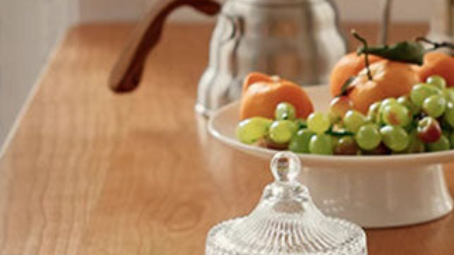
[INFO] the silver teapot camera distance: 2.46 m
